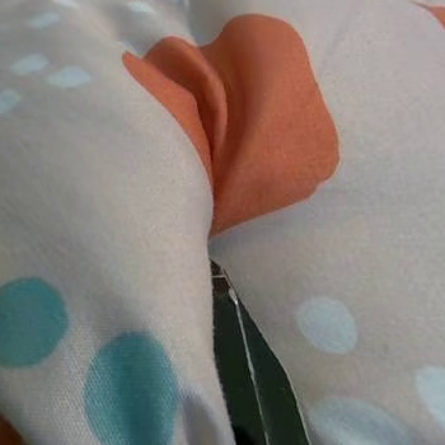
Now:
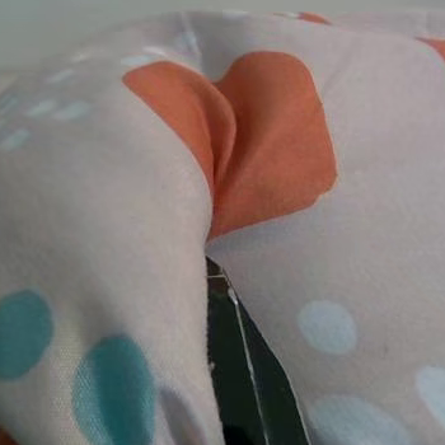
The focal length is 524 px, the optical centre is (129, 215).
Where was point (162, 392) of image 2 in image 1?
moved
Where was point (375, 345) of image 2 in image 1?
moved
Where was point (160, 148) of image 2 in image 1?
moved
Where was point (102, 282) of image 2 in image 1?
moved
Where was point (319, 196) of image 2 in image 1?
moved
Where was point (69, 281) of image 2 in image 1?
moved
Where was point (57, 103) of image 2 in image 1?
moved
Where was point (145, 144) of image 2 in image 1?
moved
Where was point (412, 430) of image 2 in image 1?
moved
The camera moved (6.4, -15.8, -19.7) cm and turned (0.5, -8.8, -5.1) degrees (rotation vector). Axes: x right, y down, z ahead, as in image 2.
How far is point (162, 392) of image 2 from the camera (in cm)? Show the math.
In image 1: it moved, so can't triangulate
Depth by eye ≈ 6.2 cm
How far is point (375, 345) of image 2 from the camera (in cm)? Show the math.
In image 1: it moved, so can't triangulate
Depth by eye ≈ 8.8 cm
